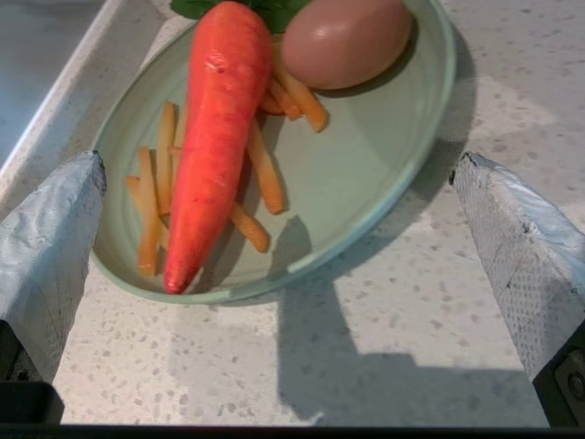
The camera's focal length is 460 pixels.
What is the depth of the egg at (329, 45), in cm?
19.9
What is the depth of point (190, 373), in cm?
19.1
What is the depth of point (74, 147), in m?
0.322
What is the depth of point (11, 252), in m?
0.087
